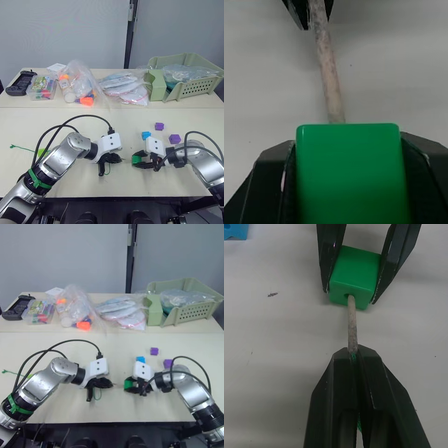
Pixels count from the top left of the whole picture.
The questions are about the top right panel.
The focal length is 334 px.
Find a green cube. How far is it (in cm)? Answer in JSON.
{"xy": [350, 181], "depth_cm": 7.9}
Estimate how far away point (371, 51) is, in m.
0.131
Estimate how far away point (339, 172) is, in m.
0.080
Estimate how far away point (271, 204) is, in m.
0.066
